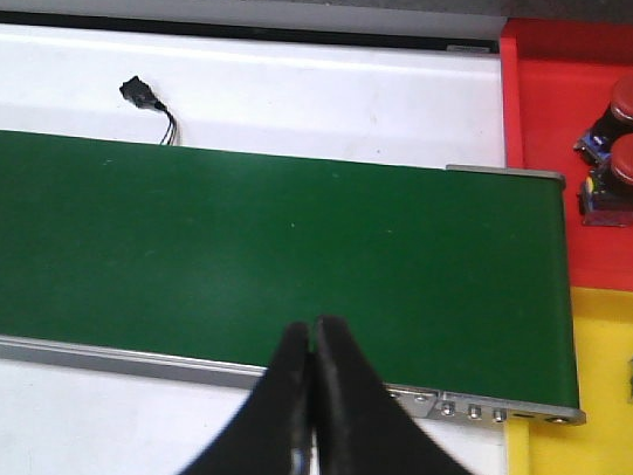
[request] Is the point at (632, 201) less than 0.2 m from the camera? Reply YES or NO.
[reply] NO
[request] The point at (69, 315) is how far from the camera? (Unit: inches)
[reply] 14.3 in
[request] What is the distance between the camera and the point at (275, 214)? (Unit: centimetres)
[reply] 38.3 cm
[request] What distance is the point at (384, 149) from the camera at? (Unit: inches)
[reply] 18.7 in
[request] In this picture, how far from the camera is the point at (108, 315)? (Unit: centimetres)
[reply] 36.1 cm
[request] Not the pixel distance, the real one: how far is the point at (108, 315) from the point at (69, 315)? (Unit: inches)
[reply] 1.0 in
